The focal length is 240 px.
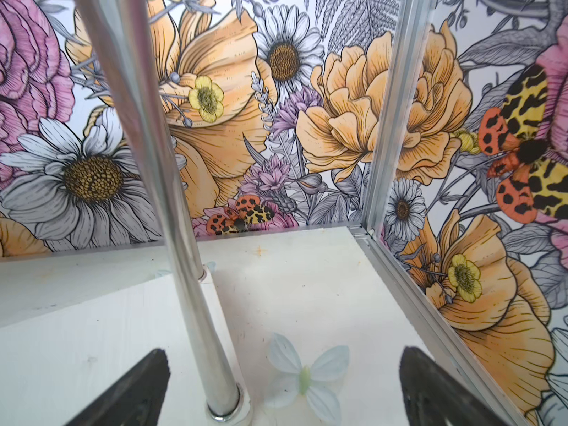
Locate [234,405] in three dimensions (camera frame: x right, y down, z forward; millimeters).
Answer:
(-41, 147, 188)

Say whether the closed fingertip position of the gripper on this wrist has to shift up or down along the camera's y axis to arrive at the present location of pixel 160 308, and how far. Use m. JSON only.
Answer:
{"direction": "down", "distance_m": 0.051}

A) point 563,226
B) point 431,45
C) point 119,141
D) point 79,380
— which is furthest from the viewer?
point 119,141

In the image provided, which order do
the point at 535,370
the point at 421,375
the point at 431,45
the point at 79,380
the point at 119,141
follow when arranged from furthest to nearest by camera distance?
the point at 119,141, the point at 431,45, the point at 535,370, the point at 79,380, the point at 421,375

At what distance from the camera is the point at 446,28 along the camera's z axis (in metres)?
0.363

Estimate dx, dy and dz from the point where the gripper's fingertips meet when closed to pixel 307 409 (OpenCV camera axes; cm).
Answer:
(2.6, 14.3, 15.5)

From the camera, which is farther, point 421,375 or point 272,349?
point 272,349

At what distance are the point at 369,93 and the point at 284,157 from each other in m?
0.196

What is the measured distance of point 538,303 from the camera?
261mm

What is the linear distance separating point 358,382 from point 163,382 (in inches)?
10.13

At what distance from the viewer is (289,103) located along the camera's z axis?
0.449 metres

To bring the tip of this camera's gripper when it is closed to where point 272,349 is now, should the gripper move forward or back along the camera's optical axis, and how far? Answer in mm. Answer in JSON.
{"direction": "forward", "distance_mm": 210}

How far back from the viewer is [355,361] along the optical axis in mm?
289

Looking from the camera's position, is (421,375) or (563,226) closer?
(421,375)

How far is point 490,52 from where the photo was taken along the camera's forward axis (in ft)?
0.992

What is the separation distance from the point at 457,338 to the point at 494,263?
133mm

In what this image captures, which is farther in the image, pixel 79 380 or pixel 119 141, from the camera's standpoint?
pixel 119 141

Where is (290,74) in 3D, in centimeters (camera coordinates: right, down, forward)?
(1.2, -22.5, 42.8)

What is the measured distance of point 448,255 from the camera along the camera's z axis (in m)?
0.381

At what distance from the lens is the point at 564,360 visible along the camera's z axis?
0.238 metres

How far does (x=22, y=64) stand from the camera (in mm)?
364

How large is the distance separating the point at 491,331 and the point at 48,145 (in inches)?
28.90

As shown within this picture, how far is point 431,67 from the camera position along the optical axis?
393mm

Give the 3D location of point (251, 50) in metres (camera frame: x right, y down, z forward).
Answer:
(-0.054, -0.248, 0.403)

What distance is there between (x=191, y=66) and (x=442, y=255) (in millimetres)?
505

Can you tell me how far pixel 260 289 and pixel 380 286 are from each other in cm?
19.9

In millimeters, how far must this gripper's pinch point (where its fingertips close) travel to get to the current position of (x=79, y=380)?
240
